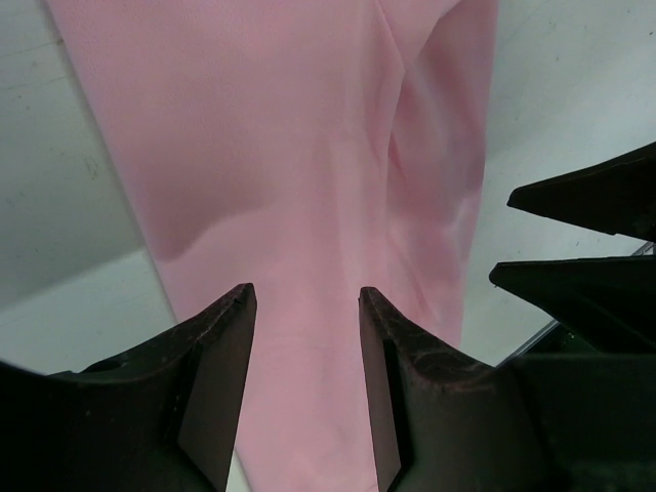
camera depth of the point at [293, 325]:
238 millimeters
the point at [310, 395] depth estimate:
279 millimeters
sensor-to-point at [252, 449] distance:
269 millimeters
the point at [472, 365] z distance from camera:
77 millimeters
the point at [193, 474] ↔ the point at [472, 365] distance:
62 millimeters
